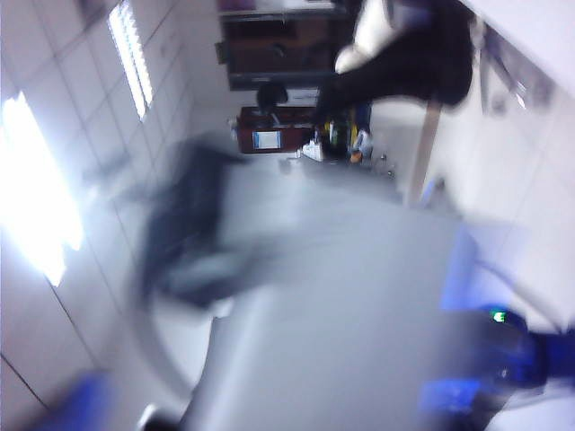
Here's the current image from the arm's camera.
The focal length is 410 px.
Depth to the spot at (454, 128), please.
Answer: 2.429 m.
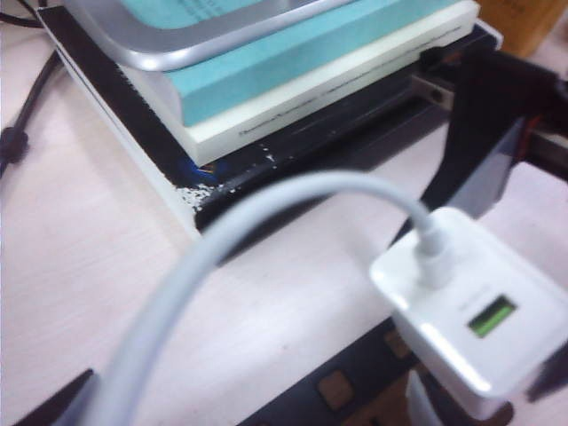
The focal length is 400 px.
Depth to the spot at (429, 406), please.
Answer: 0.082 m.
